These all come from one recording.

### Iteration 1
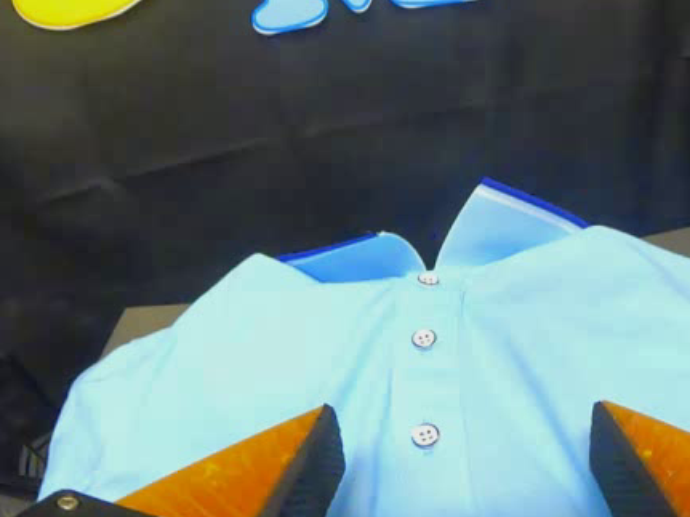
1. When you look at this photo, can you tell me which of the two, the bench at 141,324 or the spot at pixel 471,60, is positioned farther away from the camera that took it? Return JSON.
{"value": "spot at pixel 471,60"}
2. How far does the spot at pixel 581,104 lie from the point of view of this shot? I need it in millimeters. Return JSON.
{"value_mm": 752}
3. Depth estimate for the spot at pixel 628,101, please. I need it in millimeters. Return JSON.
{"value_mm": 748}
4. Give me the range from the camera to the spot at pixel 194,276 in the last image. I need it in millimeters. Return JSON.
{"value_mm": 855}
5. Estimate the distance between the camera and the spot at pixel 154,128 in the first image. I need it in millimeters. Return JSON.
{"value_mm": 741}

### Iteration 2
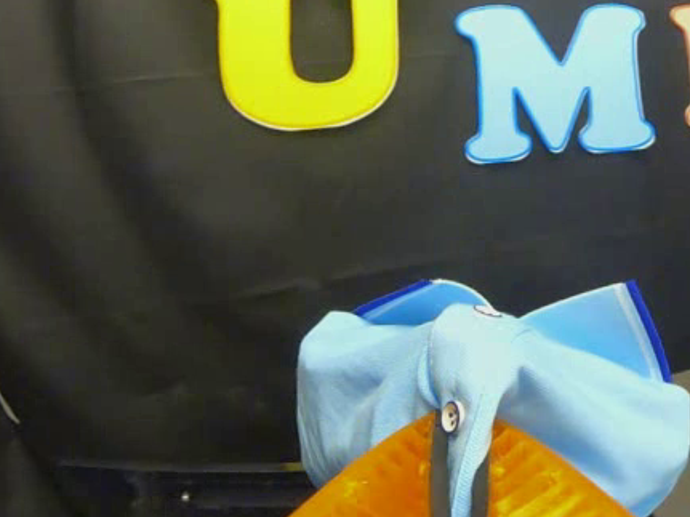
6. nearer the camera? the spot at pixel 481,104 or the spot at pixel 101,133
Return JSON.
{"value": "spot at pixel 101,133"}
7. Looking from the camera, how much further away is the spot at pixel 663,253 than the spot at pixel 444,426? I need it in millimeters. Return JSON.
{"value_mm": 775}
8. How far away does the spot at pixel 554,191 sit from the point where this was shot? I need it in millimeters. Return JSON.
{"value_mm": 854}
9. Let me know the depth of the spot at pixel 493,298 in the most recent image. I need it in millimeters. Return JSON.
{"value_mm": 905}
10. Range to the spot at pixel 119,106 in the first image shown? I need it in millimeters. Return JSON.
{"value_mm": 716}
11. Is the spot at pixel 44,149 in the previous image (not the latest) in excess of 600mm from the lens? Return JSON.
{"value": true}
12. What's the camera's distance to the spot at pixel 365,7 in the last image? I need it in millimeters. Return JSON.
{"value_mm": 728}
